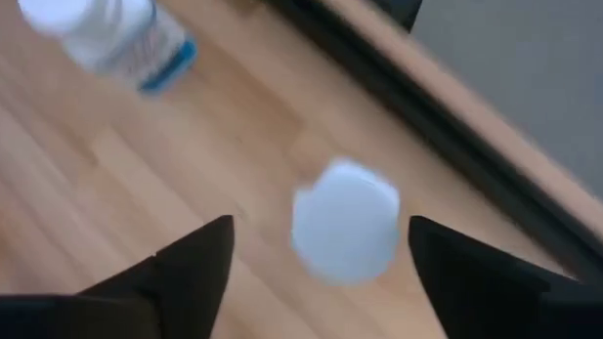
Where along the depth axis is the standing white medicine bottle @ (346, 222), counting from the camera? 11.6cm
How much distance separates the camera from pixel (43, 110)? 22.6cm
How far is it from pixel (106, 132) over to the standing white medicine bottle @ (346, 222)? 19.1cm
